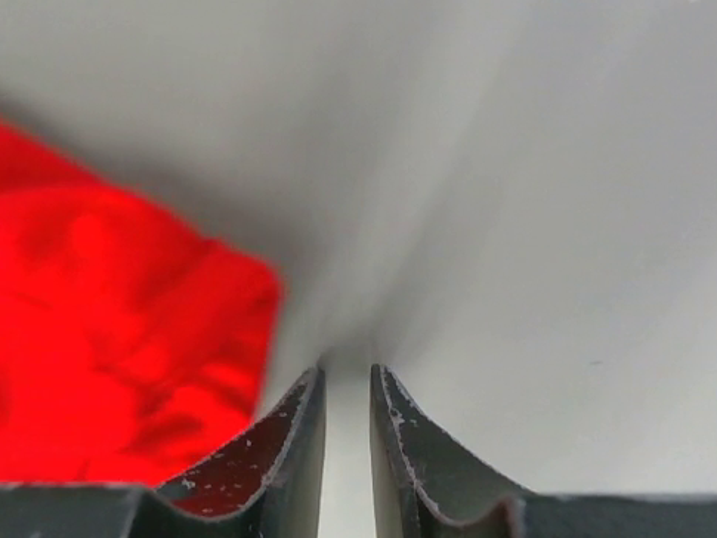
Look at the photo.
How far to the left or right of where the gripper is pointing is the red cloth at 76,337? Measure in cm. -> left by 4.8
